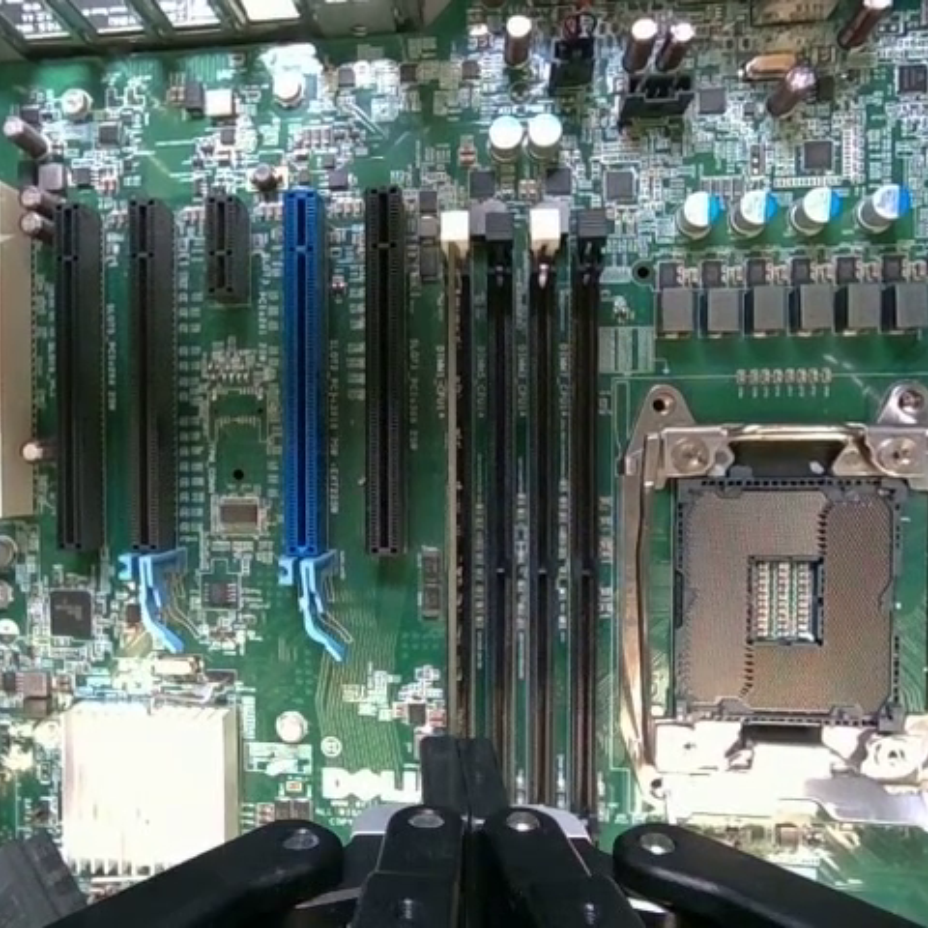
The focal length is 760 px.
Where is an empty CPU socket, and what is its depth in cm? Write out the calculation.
Location: (785, 582)
Endpoints: (784, 718), (792, 480)
Apparent size = √((792 − 784)² + (718 − 480)²) = 238 px
Real size ≈ 5.7 cm
Depth = focal length × real size ÷ apparent size = 760 × 5.7 ÷ 238 = 18.2 cm
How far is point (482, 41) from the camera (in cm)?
19.1
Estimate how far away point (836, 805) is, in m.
0.17
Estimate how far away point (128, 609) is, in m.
0.20
